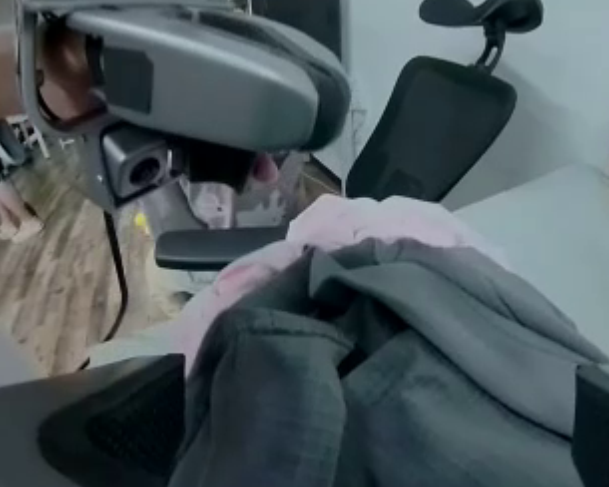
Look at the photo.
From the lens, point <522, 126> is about 66 centimeters away.
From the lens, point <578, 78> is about 46 centimeters away.
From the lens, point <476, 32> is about 67 centimeters away.
